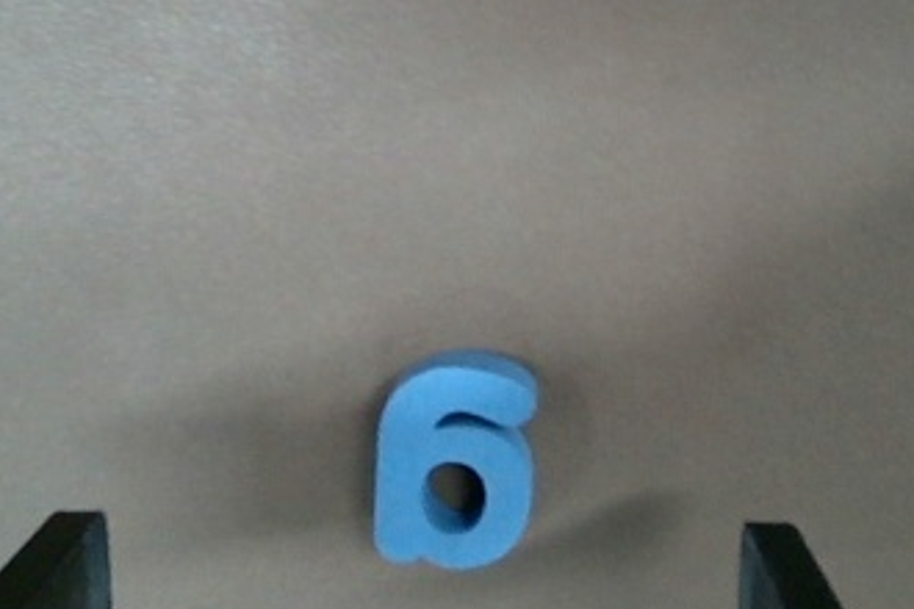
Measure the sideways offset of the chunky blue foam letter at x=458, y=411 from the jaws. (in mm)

5 mm to the right.

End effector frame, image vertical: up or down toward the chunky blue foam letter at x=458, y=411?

Up.

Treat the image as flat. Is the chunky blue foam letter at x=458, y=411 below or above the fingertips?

Above.

